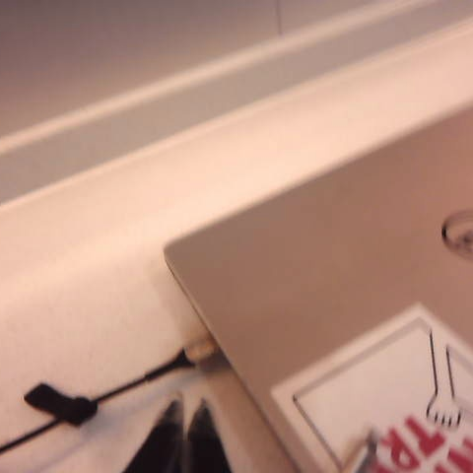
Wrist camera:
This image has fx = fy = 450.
The Euclidean distance from the gripper fingertips to the laptop at (x=367, y=298) is 6.7 in.
